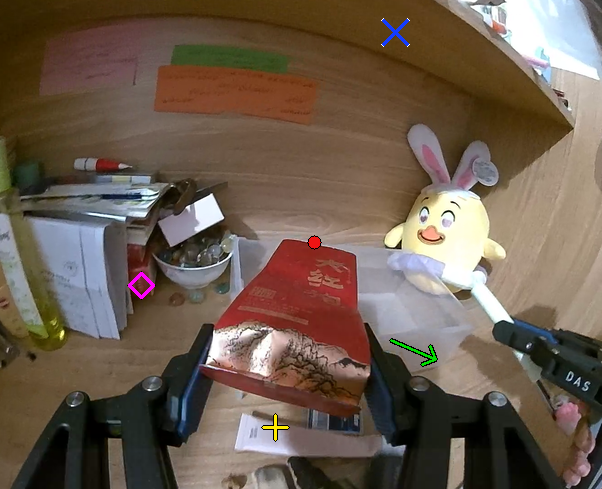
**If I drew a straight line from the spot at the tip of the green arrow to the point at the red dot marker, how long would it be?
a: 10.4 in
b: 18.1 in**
a

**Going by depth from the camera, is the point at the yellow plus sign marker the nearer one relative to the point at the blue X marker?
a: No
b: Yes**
b

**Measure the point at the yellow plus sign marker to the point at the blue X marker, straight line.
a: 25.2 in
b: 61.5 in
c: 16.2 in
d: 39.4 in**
c

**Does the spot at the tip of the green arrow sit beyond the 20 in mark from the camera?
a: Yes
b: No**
b

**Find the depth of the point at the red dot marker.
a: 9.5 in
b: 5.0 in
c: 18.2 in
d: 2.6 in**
c

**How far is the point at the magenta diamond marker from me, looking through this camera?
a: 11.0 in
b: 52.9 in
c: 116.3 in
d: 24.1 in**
a

